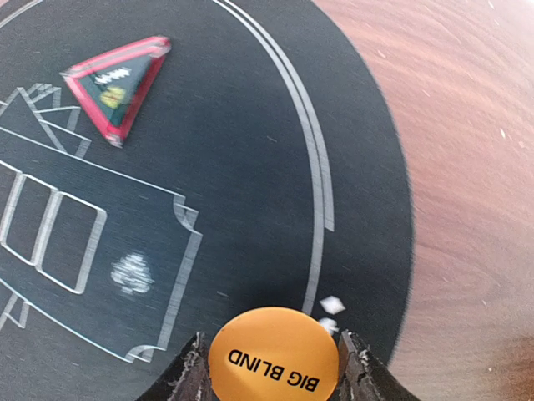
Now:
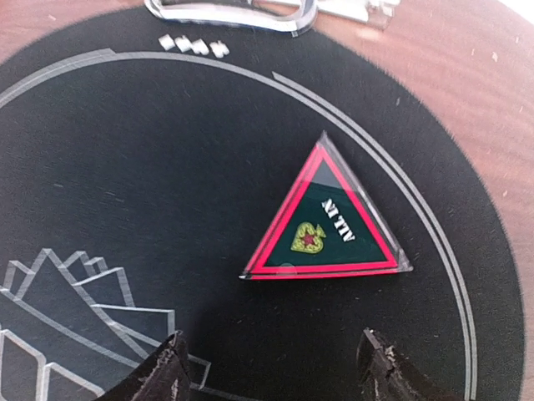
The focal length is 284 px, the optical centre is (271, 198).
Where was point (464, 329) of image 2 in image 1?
[310, 144]
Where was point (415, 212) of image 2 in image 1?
[264, 48]
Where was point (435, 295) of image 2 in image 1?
[274, 105]
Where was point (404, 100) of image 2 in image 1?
out of view
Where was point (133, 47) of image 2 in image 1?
out of view
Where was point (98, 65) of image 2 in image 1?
out of view
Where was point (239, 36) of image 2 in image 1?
out of view
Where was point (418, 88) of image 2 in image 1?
out of view
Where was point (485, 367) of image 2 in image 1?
[345, 196]
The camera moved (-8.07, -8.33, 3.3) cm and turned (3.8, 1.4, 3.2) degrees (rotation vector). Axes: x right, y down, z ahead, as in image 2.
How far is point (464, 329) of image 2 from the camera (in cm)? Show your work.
In image 1: (310, 144)
Lens distortion: too large to triangulate
Estimated depth ≈ 10.7 cm
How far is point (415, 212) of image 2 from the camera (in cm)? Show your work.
In image 1: (264, 48)
Lens distortion: too large to triangulate
Estimated depth ≈ 12.2 cm
